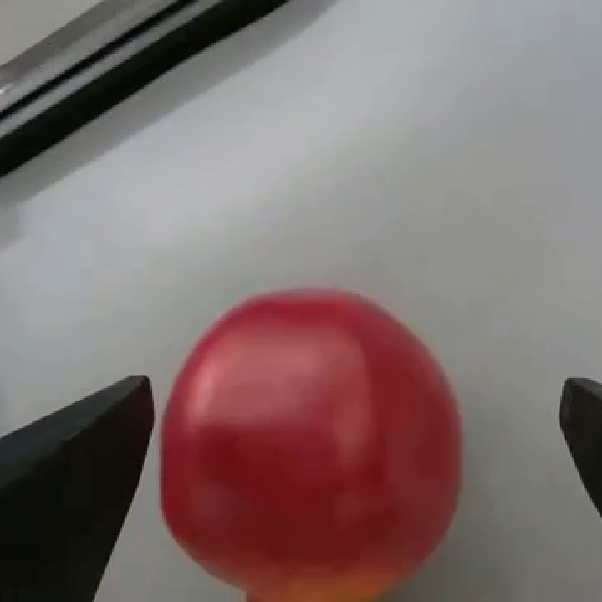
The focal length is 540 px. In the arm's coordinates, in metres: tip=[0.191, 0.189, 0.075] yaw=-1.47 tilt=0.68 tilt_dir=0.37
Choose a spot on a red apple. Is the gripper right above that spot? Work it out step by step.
Red apple: pixel (315, 442)
Going straight down, the gripper lands at: (366, 405)
Error right in the image ~ -0.011 m
Error up in the image ~ -0.008 m
Image right, in the arm's axes = (cos(yaw), sin(yaw)) = (cos(-1.47), sin(-1.47)) = (0.101, -0.995)
Image up, in the arm's axes = (-sin(yaw), cos(yaw)) = (0.995, 0.101)
Move = error right * image right + error up * image up = -0.011 * (0.101, -0.995) + (-0.008) * (0.995, 0.101) = (-0.009, 0.010) m
Target = tip + move = (0.191, 0.189) + (-0.009, 0.010) = (0.182, 0.199) m
Distance to move = sqrt((-0.009)**2 + 0.010**2) = 0.013 m
Lined up (within 0.02 m)? 0.013 < 0.02, so yes
